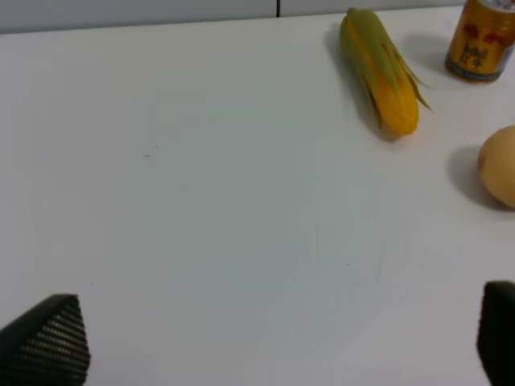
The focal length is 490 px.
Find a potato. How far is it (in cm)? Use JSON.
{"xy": [500, 167], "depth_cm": 42.9}
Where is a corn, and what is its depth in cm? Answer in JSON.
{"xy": [380, 68], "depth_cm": 50.4}
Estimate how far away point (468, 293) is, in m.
0.386
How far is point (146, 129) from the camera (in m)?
0.505
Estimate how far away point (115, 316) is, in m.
0.375
